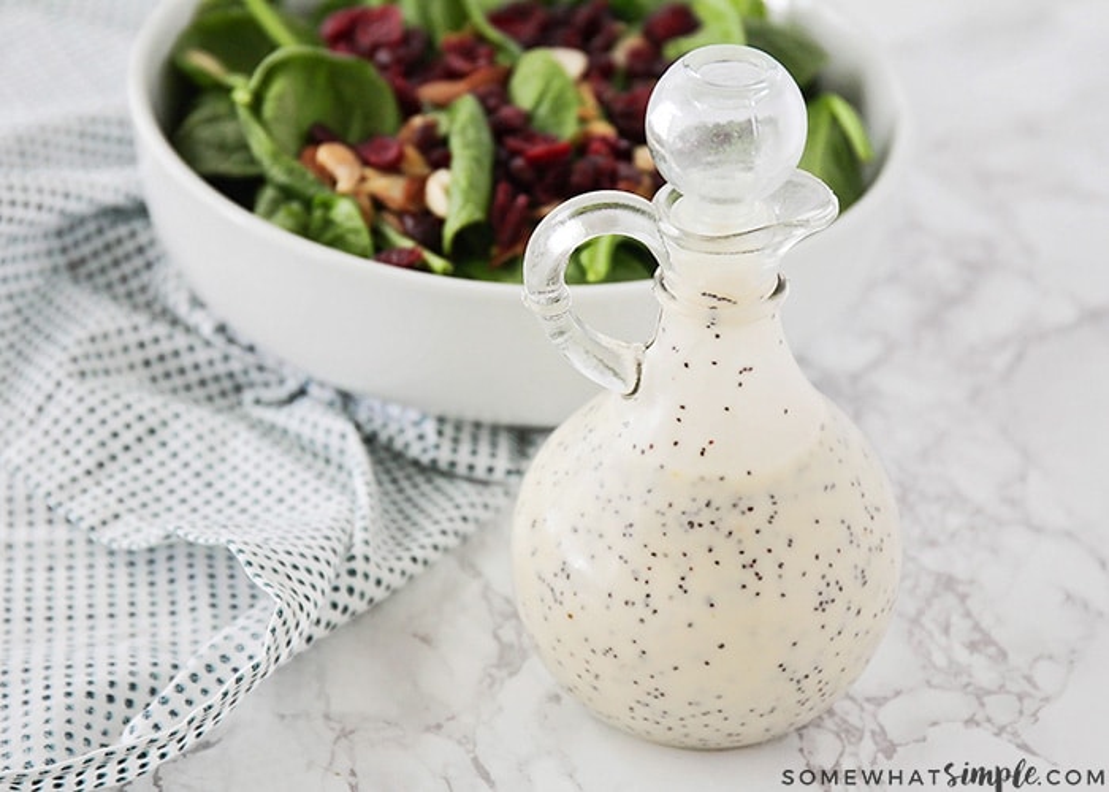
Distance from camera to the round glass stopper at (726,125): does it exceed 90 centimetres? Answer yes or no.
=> no
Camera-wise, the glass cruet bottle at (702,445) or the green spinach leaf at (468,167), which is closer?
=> the glass cruet bottle
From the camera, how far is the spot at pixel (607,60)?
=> about 78.3 centimetres
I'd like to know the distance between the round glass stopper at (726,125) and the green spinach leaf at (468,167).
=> about 21.1 centimetres
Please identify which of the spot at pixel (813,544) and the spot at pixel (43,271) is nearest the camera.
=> the spot at pixel (813,544)
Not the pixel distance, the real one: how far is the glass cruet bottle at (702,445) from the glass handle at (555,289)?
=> about 5.1 centimetres
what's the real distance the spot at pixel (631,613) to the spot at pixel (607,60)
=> about 28.6 centimetres
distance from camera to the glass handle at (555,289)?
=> about 53.8 centimetres
